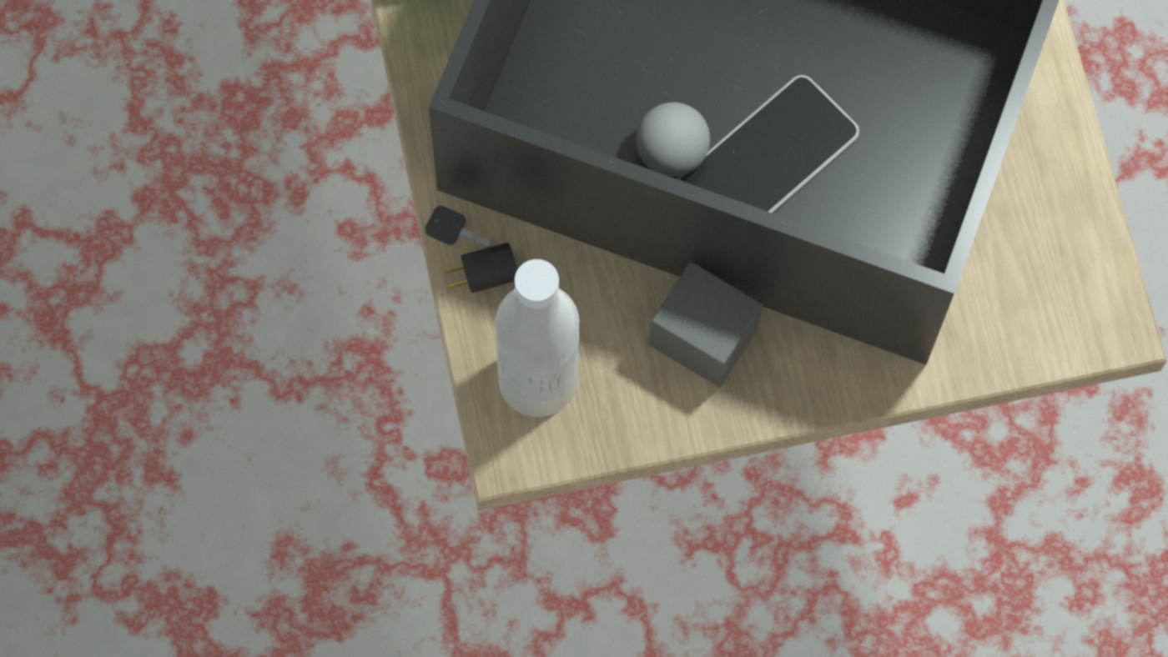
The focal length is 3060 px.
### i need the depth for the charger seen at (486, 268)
It's about 2.3 m away.

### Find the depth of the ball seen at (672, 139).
Approximately 2.3 m.

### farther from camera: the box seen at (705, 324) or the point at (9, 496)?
The point at (9, 496) is farther.

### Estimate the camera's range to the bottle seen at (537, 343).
It's 2.2 m away.

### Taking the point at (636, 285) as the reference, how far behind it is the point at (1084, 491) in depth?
Roughly 0.9 m.

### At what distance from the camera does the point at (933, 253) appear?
The point at (933, 253) sits about 2.4 m away.

